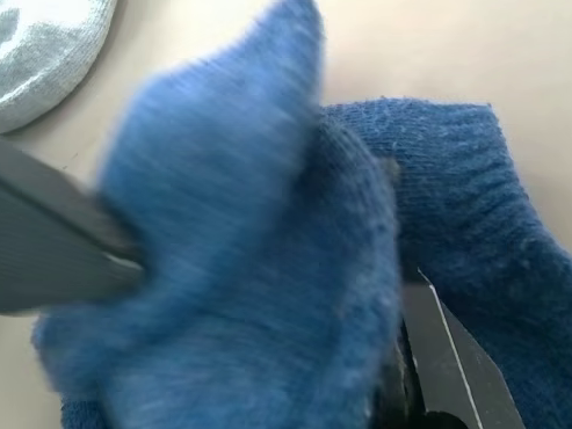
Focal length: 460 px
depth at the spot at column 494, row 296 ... 8 centimeters
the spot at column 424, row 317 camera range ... 7 centimeters
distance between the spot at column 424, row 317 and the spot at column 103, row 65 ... 16 centimeters
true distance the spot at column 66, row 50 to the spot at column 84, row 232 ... 14 centimeters
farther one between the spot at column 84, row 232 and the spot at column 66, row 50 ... the spot at column 66, row 50
